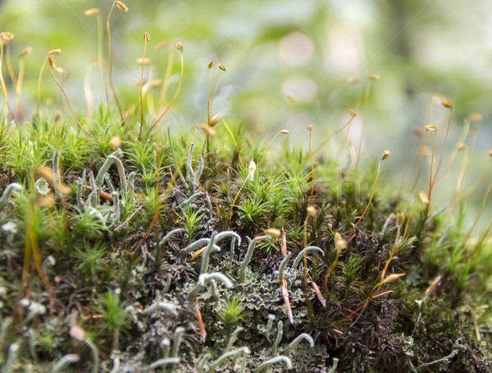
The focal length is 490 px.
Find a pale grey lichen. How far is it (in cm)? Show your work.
Pixel: (248, 257)
Opposite edges: (239, 283), (259, 236)
Size in pixels = √((259 − 239)² + (283 − 236)²) = 51 px
Real size ≈ 1.2 cm
Depth = focal length × real size / size in pixels = 490 × 1.2 / 51 = 11.5 cm
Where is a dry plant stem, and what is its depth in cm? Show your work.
Pixel: (36, 256)
Opposite edges: (33, 181), (54, 307)
Size in pixels = √((54 − 33)² + (307 − 181)²) = 128 px
Real size ≈ 2.8 cm
Depth = focal length × real size / size in pixels = 490 × 2.8 / 128 = 10.7 cm
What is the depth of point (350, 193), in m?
0.152
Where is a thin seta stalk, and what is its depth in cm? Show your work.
Pixel: (142, 82)
Opposite edges: (138, 140), (145, 32)
Size in pixels = √((145 − 138)² + (140 − 32)²) = 108 px
Real size ≈ 3.1 cm
Depth = focal length × real size / size in pixels = 490 × 3.1 / 108 = 14.1 cm
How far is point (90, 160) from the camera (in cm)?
13.3
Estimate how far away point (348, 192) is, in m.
0.152
